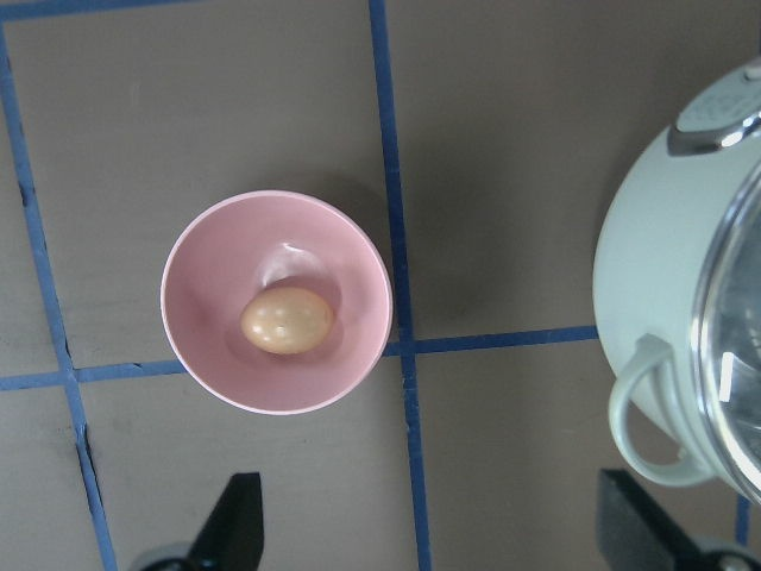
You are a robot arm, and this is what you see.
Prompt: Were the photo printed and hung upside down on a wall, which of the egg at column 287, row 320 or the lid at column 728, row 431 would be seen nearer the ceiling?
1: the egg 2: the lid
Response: 2

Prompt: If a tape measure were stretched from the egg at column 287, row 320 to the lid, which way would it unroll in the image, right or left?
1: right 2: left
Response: 1

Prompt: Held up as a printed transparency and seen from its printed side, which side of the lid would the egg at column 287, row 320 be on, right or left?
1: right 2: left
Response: 2

